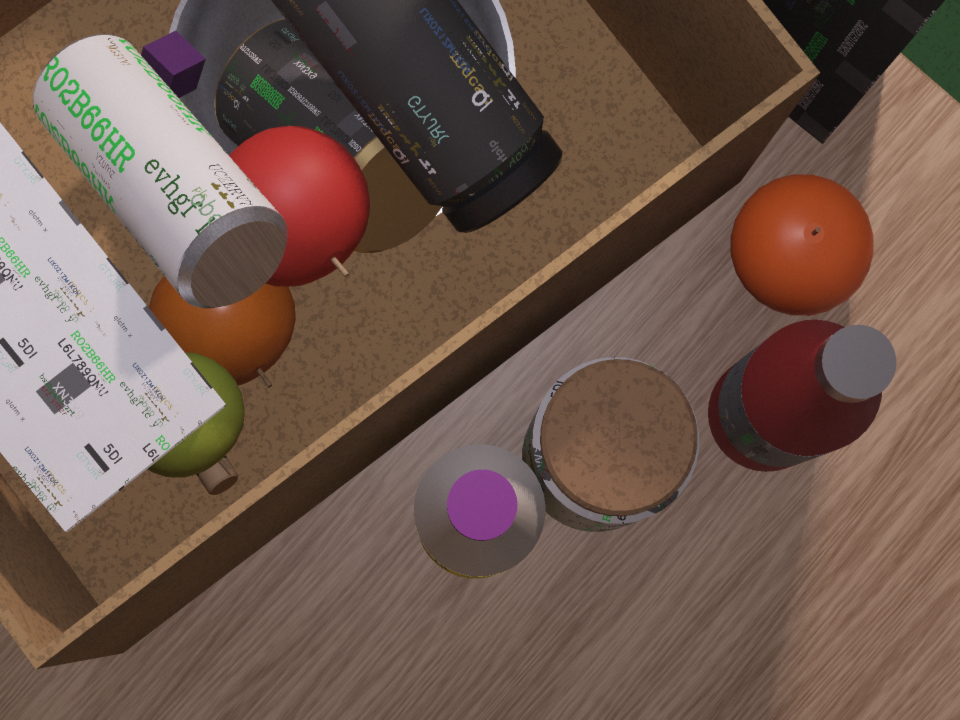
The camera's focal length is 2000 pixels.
Question: Need to know the nearer one: the point at (638, 560) or the jar seen at (611, 444). Tell me briefly.
Answer: Should be the jar seen at (611, 444).

Question: Find the depth of the can seen at (160, 171). Report lengths in metres. No need to be exact. Tell me briefly.
Answer: Roughly 0.82 meters.

Question: Guess how far the point at (28, 463) is from the lens. Report lengths in metres. No need to be exact. Tell me briefly.
Answer: The depth is 0.82 meters.

Question: Which is nearer in depth, the point at (621, 388) or the point at (558, 208)? Tell me briefly.
Answer: The point at (621, 388), by the look of it.

Question: Is the point at (631, 443) or is the point at (413, 273) the farther one from the camera? Tell me briefly.
Answer: The point at (413, 273) is further.

Question: Work out how far the block seen at (175, 62) is from the camera's viewpoint. Report lengths in metres. No need to be exact. Tell me briefly.
Answer: Estimated at 0.96 meters.

